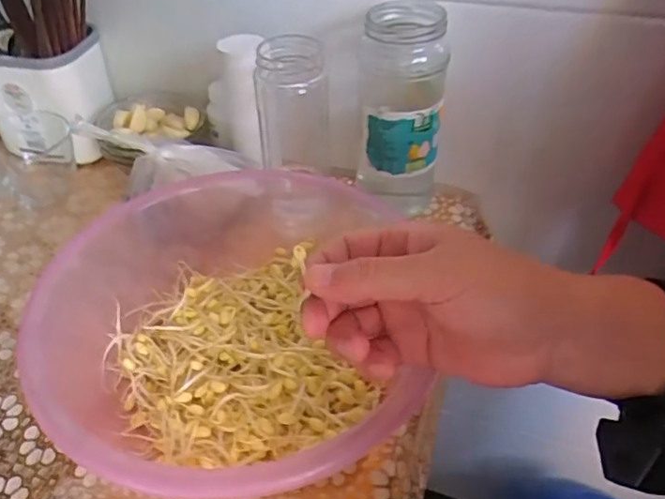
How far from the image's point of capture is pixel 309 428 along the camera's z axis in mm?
378

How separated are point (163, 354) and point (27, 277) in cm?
20.5

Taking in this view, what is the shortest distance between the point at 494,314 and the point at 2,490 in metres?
0.349

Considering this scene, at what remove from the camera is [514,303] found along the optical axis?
0.281 meters

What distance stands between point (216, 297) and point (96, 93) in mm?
334

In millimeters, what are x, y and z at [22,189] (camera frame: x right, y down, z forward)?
(-338, -66, 598)

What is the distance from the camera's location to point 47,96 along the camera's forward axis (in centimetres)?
59.6

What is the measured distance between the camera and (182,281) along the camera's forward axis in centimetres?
49.3

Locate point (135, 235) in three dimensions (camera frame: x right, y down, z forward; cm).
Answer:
(-19.3, -1.3, 54.6)

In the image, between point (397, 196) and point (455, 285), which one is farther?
point (397, 196)

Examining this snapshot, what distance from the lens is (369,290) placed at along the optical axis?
28.7 centimetres

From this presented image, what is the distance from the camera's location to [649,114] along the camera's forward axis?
21.51 inches

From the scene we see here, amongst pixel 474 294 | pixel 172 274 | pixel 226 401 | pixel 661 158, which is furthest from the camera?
pixel 172 274

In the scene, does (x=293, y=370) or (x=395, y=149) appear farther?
(x=395, y=149)

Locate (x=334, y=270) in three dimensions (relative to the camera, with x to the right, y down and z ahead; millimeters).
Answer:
(1, 11, 300)

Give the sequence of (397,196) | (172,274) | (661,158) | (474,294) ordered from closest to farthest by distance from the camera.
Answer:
(474,294)
(661,158)
(172,274)
(397,196)

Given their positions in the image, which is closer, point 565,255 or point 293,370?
point 293,370

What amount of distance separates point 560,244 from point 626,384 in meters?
0.323

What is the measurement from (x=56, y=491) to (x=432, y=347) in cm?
27.5

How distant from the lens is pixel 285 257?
502mm

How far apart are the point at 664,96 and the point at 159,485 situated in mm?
527

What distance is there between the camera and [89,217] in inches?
23.39

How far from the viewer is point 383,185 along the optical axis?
1.997 feet
